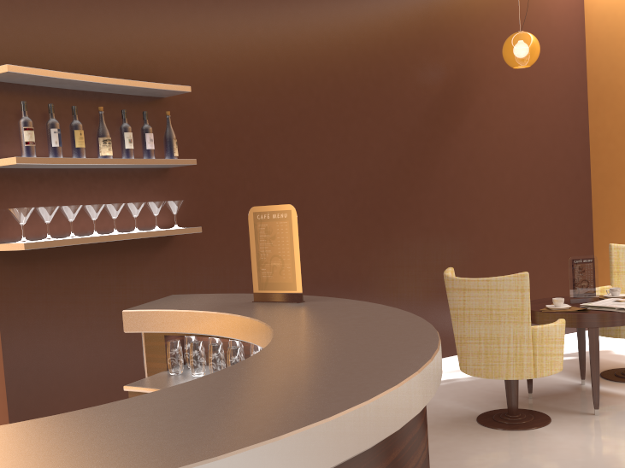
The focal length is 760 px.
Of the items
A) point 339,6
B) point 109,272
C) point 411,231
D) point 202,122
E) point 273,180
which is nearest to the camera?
point 109,272

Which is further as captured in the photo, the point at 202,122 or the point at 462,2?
the point at 462,2

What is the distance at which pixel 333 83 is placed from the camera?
5.88 metres

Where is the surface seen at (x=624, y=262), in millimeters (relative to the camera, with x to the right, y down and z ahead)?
(2548, 234, 6166)

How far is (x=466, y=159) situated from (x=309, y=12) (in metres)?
1.92

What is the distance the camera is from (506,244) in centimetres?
686

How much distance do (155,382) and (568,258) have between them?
16.9 feet

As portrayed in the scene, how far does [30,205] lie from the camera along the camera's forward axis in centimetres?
407

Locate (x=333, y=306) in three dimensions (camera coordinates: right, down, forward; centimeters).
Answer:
(8, 29, 300)

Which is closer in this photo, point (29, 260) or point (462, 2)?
point (29, 260)

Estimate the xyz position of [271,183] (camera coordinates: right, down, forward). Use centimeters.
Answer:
(-30, -37, 550)

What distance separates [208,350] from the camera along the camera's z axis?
3.24m

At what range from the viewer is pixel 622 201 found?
699cm

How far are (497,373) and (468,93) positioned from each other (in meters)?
2.90

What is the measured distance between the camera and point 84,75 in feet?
13.4

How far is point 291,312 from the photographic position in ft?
9.54

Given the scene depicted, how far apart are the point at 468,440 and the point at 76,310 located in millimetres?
2460

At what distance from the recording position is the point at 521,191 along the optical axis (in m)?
6.94

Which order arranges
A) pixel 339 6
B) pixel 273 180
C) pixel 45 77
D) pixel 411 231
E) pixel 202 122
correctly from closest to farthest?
pixel 45 77 → pixel 202 122 → pixel 273 180 → pixel 339 6 → pixel 411 231

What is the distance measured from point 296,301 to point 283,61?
2857 mm

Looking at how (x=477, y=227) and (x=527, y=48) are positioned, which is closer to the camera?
(x=527, y=48)

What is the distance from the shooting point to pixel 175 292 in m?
4.88

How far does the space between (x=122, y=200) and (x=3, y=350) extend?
45.3 inches
